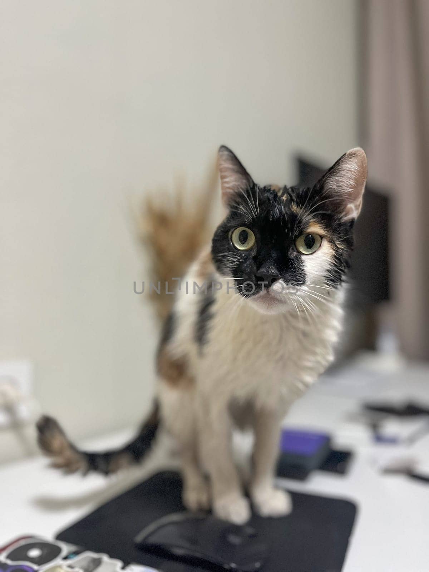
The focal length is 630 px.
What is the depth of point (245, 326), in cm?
61.5
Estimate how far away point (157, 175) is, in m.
0.987
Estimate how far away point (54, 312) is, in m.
0.856
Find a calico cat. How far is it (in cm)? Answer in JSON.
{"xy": [243, 334], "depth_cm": 61.7}
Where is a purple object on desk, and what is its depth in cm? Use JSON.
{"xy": [302, 452], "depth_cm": 79.1}
